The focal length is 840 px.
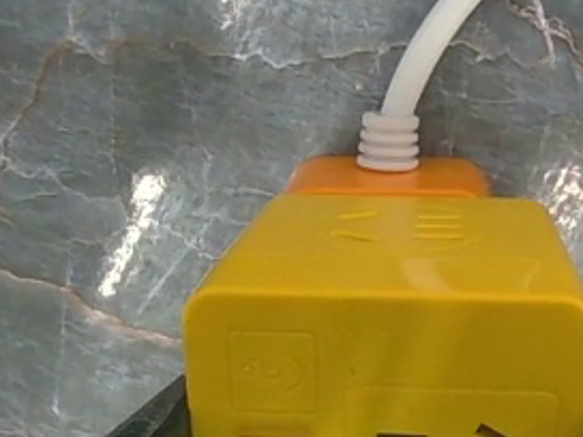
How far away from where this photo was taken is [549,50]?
0.188 metres

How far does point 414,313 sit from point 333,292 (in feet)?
0.038

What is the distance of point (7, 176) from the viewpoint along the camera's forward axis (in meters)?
0.215

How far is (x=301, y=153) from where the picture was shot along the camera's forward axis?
20.3 centimetres

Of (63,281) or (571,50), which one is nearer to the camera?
(571,50)

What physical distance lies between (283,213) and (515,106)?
0.072m

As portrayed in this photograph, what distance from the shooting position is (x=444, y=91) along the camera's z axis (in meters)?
0.194

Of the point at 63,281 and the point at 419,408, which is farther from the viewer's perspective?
the point at 63,281

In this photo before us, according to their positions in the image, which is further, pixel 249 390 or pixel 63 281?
pixel 63 281

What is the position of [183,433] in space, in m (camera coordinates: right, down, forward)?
(-0.015, 0.031, 0.121)

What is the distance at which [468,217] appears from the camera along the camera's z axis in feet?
0.480

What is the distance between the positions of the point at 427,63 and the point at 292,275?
0.080m

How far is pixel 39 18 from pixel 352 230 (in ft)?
0.340

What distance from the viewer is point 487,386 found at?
114 mm

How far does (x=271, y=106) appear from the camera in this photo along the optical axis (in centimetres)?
20.1

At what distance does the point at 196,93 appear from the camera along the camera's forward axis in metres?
0.203

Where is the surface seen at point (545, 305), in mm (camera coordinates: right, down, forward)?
(35, 12, 112)
